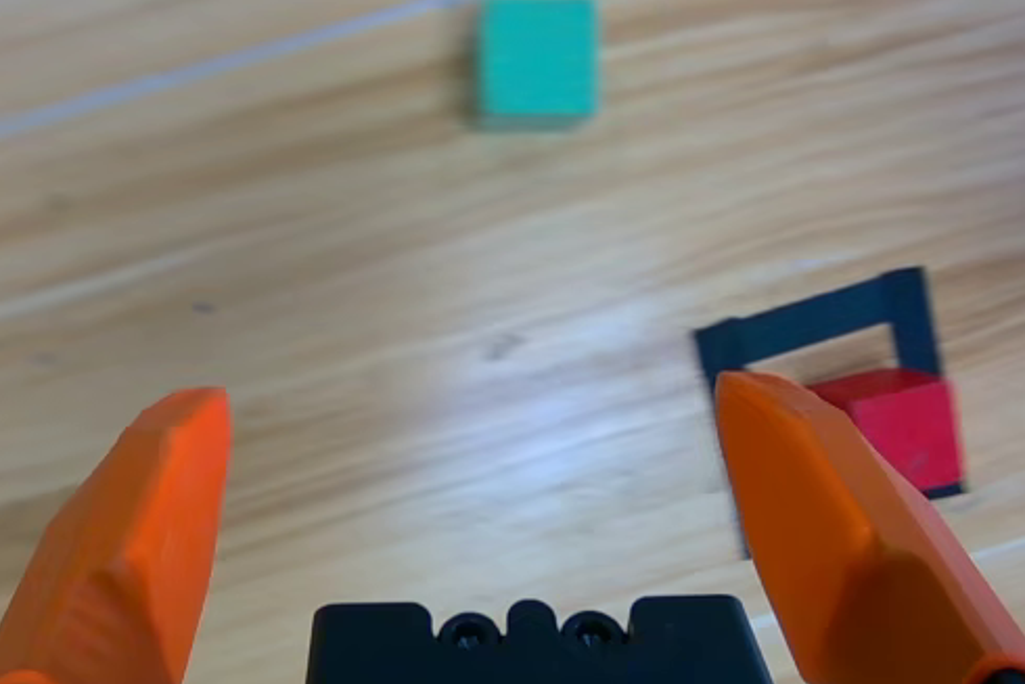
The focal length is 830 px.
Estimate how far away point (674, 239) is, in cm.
33.4
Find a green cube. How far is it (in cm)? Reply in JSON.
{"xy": [536, 40], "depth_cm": 28.4}
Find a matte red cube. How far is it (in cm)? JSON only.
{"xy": [902, 411], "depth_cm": 30.4}
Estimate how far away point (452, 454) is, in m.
0.34
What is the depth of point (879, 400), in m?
0.30
